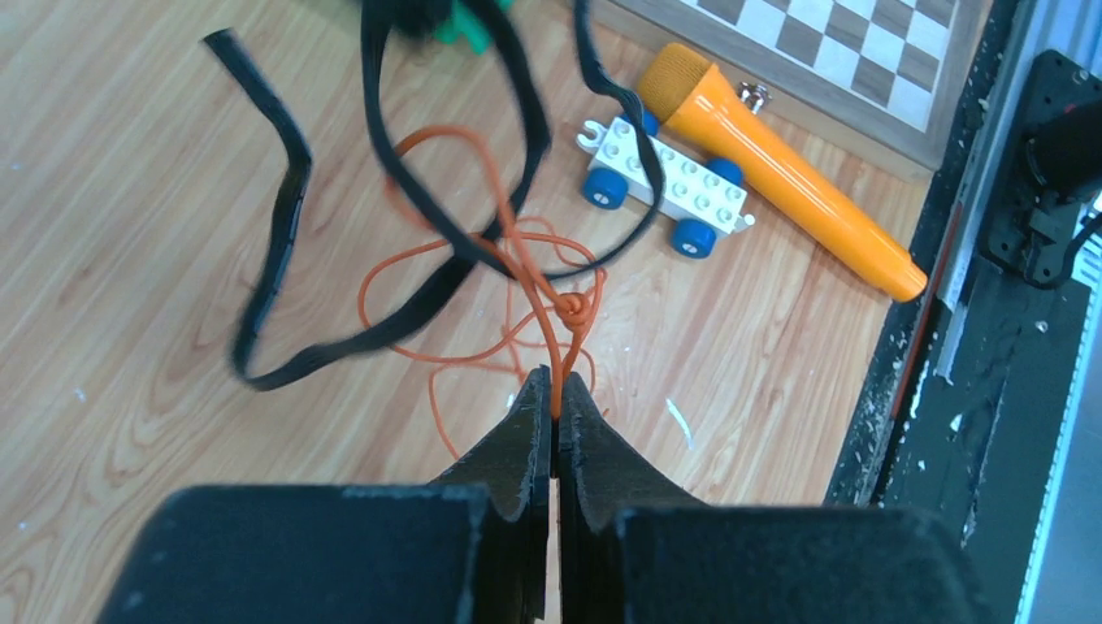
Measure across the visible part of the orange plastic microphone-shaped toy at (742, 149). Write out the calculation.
Actual size ~ 23.1 cm
Edge pixels: (653, 62), (898, 301)
Size in the image = sqrt((898 - 653)**2 + (301 - 62)**2) = 342 px
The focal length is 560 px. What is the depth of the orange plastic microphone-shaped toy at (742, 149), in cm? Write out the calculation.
Depth = focal length * actual size / size in the image = 560 * 23.1 / 342 = 37.8 cm
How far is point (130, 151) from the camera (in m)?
0.30
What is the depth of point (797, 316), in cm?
37.8
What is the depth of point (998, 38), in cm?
46.7
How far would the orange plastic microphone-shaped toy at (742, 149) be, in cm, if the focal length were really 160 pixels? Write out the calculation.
Depth = focal length * actual size / size in the image = 160 * 23.1 / 342 = 10.8 cm
